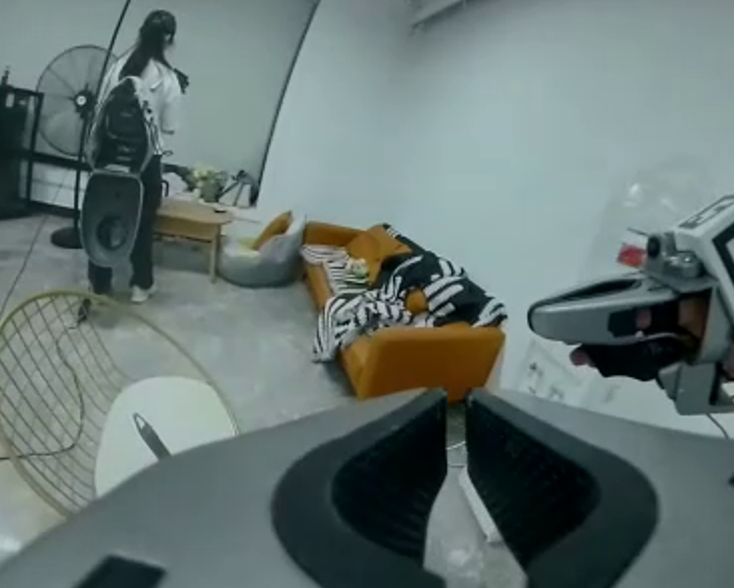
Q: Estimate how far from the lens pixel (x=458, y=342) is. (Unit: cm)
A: 129.0 cm.
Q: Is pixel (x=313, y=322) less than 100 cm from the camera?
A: No.
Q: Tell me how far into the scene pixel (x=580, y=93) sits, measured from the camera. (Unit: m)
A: 0.964 m.
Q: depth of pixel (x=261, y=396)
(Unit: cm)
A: 147.1 cm.
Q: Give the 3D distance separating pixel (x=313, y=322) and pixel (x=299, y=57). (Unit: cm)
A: 238.5 cm.
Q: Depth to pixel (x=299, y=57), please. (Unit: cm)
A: 237.5 cm.
